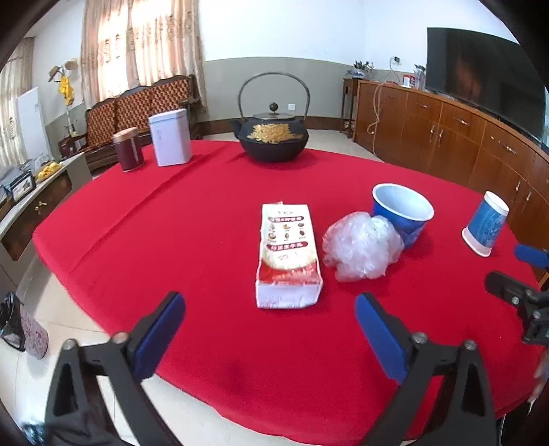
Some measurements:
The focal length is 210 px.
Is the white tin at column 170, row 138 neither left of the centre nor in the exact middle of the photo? no
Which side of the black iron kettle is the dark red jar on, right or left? left
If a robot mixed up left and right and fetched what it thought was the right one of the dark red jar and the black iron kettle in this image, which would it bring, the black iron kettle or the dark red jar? the dark red jar
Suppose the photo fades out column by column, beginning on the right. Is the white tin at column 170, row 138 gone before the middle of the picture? no
